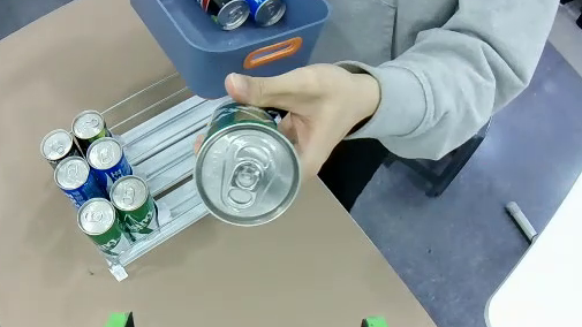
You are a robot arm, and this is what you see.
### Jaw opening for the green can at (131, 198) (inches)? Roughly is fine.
Around 2 in.

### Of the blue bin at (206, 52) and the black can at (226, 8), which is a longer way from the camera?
The black can.

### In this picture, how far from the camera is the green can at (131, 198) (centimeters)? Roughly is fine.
Around 53 cm.

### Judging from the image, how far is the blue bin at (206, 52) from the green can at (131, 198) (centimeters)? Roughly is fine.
Around 22 cm.

